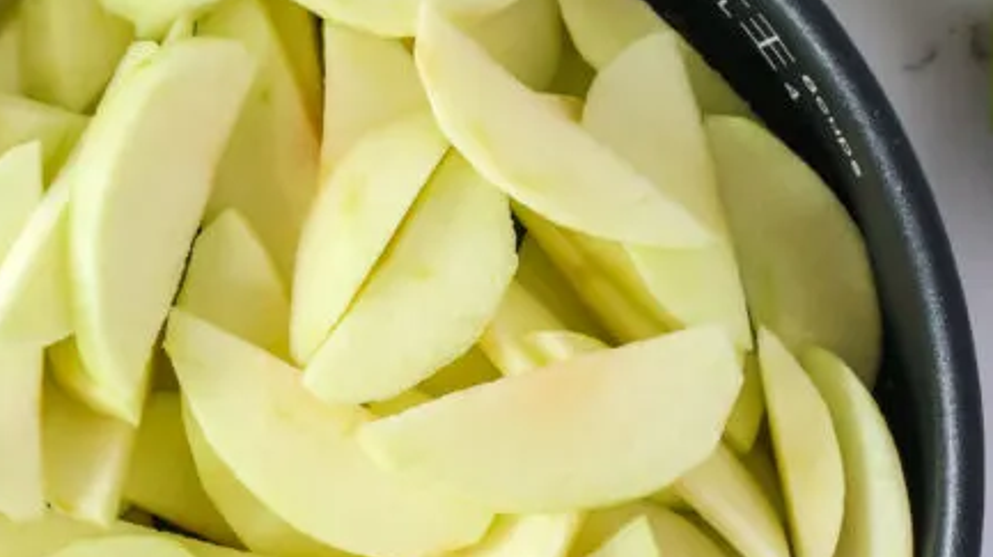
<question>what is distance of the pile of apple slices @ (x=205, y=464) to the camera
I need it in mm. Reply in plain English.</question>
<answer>Seen from the camera, the pile of apple slices @ (x=205, y=464) lies at a depth of 644 mm.</answer>
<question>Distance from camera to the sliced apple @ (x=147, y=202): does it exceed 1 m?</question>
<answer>No</answer>
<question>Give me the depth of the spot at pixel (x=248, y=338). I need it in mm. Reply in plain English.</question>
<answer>The depth of the spot at pixel (x=248, y=338) is 646 mm.</answer>
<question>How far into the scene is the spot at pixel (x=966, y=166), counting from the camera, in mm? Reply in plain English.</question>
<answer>From the lens, the spot at pixel (x=966, y=166) is about 714 mm away.</answer>
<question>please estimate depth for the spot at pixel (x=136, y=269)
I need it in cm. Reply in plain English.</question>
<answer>The estimated depth of the spot at pixel (x=136, y=269) from the camera is 62.7 cm.</answer>
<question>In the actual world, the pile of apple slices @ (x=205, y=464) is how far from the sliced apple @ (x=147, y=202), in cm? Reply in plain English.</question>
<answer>The actual distance between the pile of apple slices @ (x=205, y=464) and the sliced apple @ (x=147, y=202) is close to 5.3 cm.</answer>
